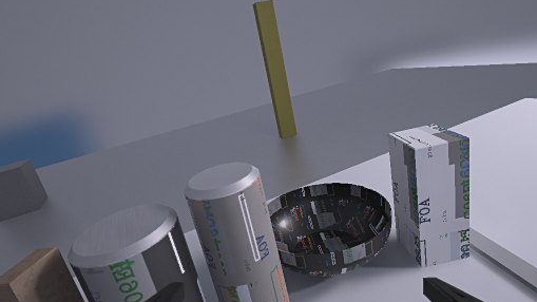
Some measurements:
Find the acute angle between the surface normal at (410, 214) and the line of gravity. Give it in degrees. About 90°.
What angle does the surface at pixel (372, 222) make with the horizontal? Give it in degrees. About 48°.
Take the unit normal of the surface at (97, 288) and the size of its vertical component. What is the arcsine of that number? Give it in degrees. About 0°.
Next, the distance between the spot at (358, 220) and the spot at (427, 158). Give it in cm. About 11.9 cm.
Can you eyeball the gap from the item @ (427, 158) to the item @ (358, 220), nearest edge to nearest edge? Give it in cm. About 0.9 cm.
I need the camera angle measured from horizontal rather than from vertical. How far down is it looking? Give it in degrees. About 18°.
